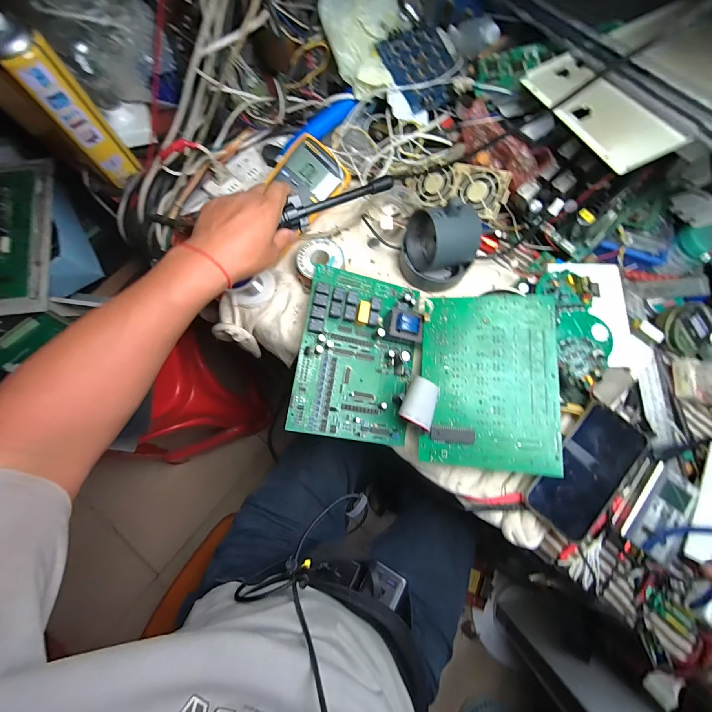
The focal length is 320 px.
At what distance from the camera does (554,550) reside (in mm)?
410

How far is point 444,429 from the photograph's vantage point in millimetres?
392

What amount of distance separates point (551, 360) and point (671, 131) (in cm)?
25.5

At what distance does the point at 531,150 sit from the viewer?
0.412m

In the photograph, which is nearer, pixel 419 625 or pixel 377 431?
pixel 377 431

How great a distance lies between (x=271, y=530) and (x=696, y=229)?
74.1 centimetres

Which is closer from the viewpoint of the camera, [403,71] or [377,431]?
[377,431]

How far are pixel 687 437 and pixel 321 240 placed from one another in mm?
581

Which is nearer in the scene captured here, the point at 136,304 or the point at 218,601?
the point at 136,304

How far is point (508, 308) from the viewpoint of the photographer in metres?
0.408

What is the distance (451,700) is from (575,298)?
47.22 inches

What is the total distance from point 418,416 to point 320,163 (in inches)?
15.34

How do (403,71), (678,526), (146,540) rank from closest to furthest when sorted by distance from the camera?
(678,526) < (403,71) < (146,540)

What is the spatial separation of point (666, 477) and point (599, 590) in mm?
165

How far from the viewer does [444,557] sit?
1.721ft

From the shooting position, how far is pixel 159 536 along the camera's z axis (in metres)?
0.979

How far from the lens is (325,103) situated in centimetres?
50.5

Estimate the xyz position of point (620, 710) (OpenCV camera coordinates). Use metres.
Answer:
(0.483, 0.647, 0.572)

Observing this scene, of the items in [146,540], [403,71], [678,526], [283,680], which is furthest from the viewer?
[146,540]

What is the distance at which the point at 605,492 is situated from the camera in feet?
1.236

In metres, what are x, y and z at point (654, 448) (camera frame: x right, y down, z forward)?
(0.399, 0.123, 0.421)

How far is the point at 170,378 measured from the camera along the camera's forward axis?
65.8cm

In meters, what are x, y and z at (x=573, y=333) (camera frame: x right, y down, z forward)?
(0.282, -0.030, 0.409)
